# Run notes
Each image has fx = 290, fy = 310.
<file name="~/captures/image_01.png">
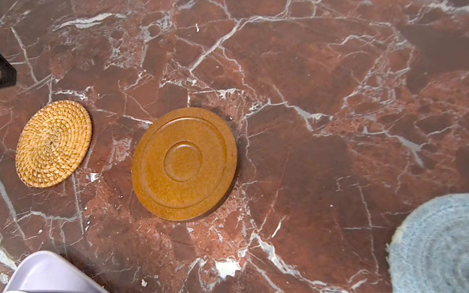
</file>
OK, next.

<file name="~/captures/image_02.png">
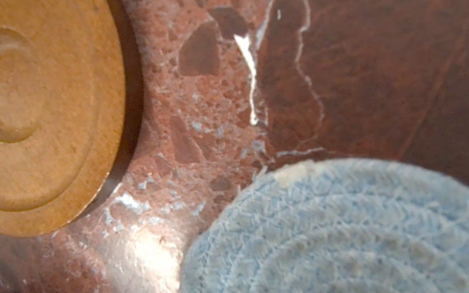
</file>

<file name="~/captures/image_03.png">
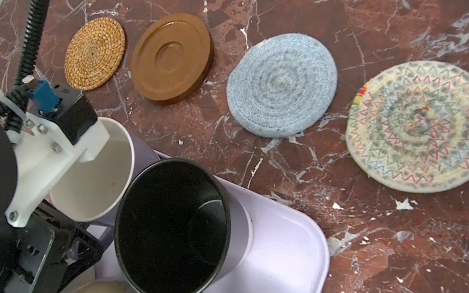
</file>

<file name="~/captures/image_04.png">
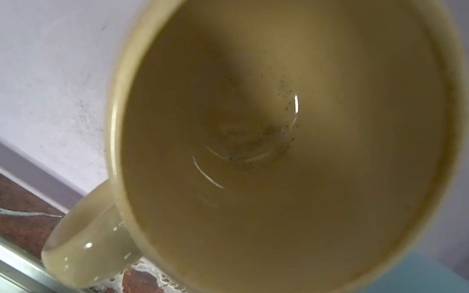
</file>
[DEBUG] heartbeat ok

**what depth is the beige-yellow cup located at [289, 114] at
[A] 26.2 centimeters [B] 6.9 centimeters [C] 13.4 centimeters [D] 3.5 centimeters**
[C]

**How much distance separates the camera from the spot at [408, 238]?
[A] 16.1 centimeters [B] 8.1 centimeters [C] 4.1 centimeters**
[B]

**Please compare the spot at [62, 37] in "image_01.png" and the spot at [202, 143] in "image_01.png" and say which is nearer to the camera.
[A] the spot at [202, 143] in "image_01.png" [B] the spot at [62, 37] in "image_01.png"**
[A]

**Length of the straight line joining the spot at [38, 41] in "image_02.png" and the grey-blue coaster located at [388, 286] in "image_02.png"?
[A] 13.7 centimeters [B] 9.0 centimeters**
[A]

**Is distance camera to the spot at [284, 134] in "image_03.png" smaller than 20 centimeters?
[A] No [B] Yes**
[A]

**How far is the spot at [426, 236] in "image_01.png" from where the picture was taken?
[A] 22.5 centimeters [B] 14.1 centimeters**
[A]

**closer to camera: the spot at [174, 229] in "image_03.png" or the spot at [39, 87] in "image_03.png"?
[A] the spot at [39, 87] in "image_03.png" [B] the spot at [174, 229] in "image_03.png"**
[A]

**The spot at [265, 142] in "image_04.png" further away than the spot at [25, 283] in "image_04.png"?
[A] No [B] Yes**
[A]

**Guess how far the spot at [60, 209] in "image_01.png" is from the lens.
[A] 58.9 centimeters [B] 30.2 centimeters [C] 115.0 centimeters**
[B]

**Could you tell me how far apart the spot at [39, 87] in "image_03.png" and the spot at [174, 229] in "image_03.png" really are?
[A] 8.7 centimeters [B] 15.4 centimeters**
[B]

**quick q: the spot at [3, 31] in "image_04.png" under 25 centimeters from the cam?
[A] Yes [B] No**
[A]

